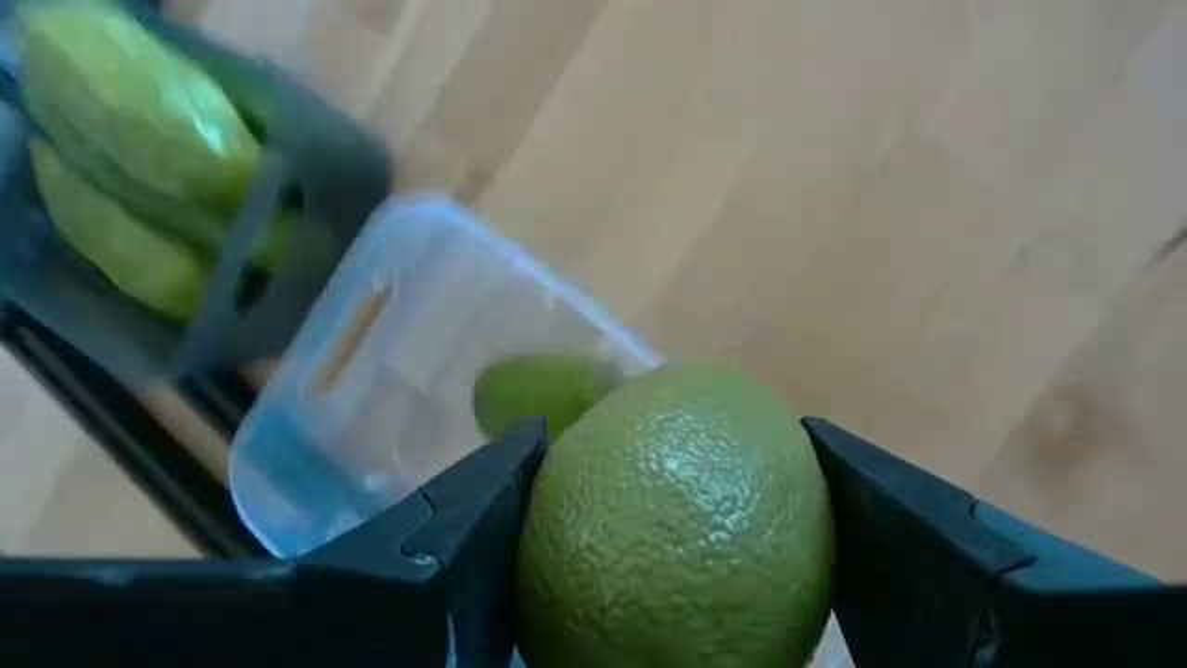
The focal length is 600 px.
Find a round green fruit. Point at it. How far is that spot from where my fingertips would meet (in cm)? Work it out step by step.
Where the fingertips would meet: at (654, 445), depth ≈ 11.0 cm
Round green fruit: at (672, 520), depth ≈ 7.2 cm
Ahead = object depth - fingertip depth = 7.2 - 11.0 = -3.8 cm
Right of the fingertips ≈ -0.1 cm
Down from the fingertips ≈ 0.3 cm
Straight-line distance = √(ahead² + right² + down²) = √((-3.8)² + (-0.1)² + 0.3²) = 3.8 cm
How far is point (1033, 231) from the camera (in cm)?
22.2
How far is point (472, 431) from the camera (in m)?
0.282
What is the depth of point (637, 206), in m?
0.262
